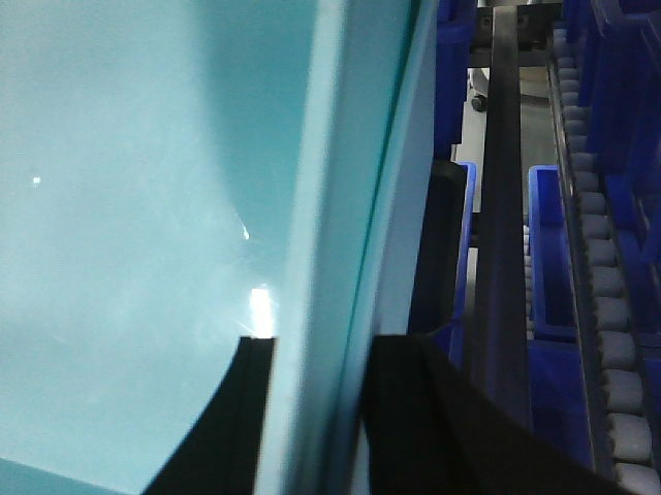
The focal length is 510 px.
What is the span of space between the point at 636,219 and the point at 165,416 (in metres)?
0.457

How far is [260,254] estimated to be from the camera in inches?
8.18

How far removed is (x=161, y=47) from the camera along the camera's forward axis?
0.675 feet

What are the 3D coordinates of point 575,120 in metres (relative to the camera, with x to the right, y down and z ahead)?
(0.291, -0.131, 0.610)

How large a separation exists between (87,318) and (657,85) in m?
0.429

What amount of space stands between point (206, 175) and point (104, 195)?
0.045 metres

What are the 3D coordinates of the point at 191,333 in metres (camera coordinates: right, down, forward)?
(-0.056, 0.042, 0.207)

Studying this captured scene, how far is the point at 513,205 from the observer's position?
1.554 ft

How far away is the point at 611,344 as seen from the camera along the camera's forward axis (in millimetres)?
404

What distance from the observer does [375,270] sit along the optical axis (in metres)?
0.110

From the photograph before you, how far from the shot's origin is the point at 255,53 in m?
0.204

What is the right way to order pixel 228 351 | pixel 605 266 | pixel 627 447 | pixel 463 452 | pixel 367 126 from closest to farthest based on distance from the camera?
1. pixel 463 452
2. pixel 367 126
3. pixel 228 351
4. pixel 627 447
5. pixel 605 266

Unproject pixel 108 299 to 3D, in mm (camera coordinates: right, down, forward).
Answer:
(-92, 29, 213)

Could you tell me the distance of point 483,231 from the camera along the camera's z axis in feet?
1.499

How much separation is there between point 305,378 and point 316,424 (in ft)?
0.036

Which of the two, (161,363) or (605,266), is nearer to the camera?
(161,363)

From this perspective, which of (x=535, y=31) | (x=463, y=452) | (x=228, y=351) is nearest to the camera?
(x=463, y=452)

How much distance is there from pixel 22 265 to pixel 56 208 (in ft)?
0.096

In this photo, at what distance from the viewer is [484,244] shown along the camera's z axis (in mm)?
446

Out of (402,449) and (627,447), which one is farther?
(627,447)

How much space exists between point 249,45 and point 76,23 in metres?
0.071

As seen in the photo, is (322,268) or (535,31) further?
(535,31)

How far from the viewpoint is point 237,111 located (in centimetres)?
21.0
